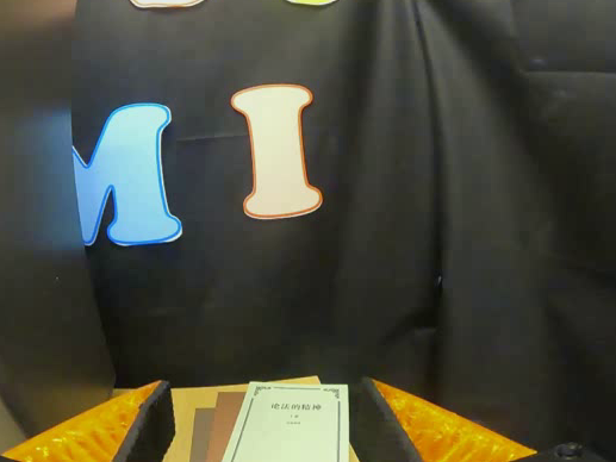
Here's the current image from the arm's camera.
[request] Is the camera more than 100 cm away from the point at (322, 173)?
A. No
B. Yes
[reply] A
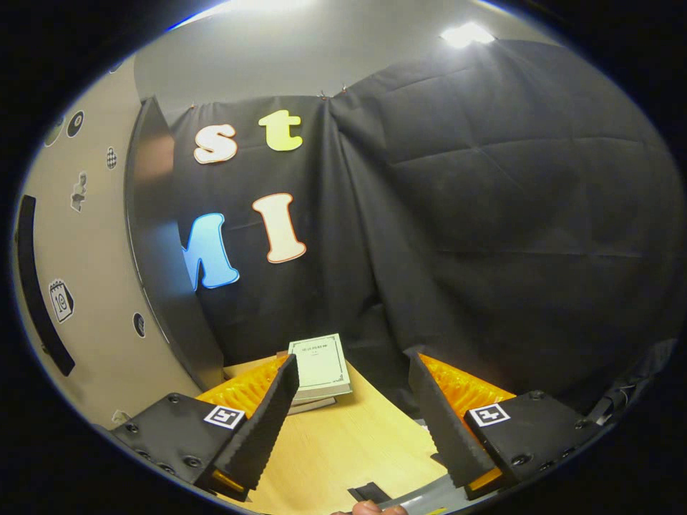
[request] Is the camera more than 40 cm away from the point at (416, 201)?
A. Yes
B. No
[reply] A
